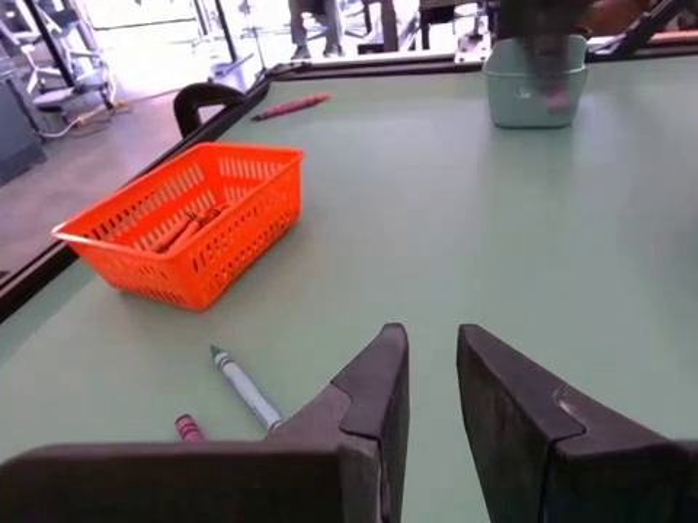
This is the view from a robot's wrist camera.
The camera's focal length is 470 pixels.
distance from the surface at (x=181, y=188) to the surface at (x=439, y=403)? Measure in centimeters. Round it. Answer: Roughly 31 centimeters in a straight line.
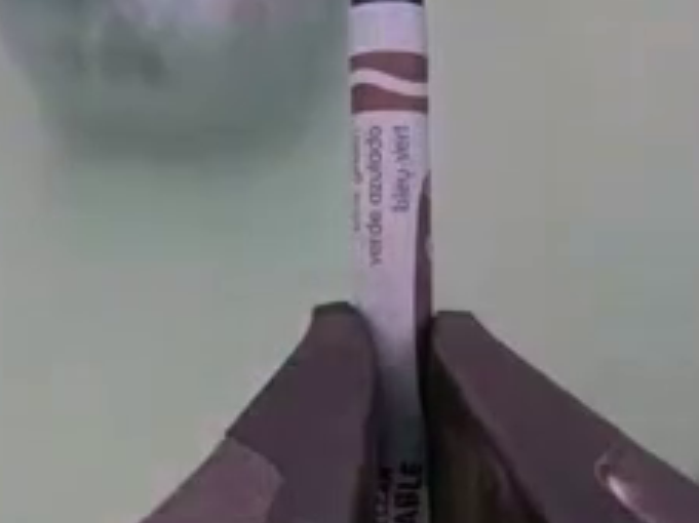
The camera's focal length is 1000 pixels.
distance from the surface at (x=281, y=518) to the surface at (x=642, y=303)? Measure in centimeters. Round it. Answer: Roughly 25 centimeters in a straight line.
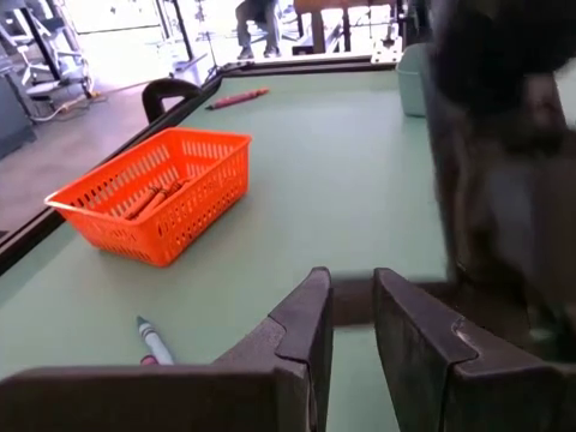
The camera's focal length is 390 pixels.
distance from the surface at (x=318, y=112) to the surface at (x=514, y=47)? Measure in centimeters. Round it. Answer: Roughly 51 centimeters in a straight line.
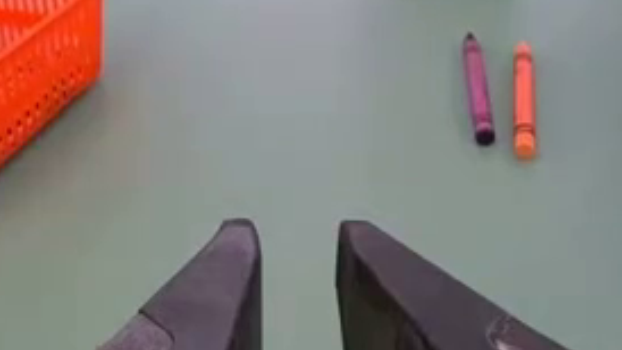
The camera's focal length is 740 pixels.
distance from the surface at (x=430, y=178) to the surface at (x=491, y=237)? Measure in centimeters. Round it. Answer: Roughly 4 centimeters in a straight line.
